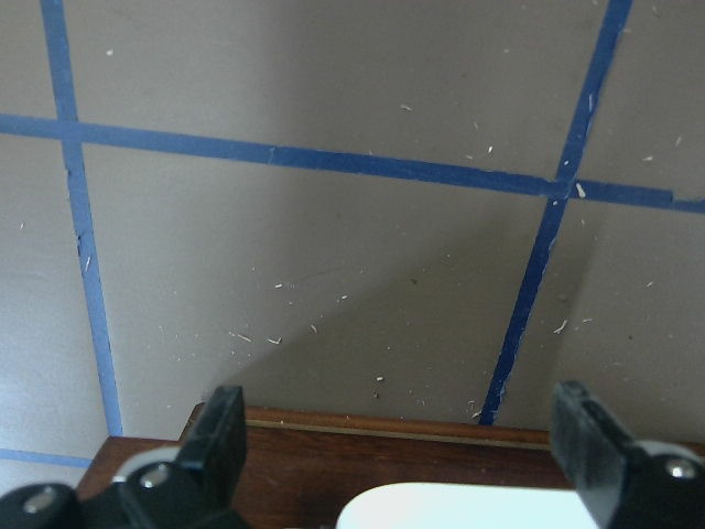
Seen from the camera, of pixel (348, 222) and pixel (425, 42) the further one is pixel (348, 222).
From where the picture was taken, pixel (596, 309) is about 28.1 cm away.
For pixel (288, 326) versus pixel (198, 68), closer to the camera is pixel (198, 68).
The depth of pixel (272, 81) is 23.2 cm.
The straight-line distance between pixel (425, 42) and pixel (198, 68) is 10.2 cm.
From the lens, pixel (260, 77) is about 23.2 cm away.
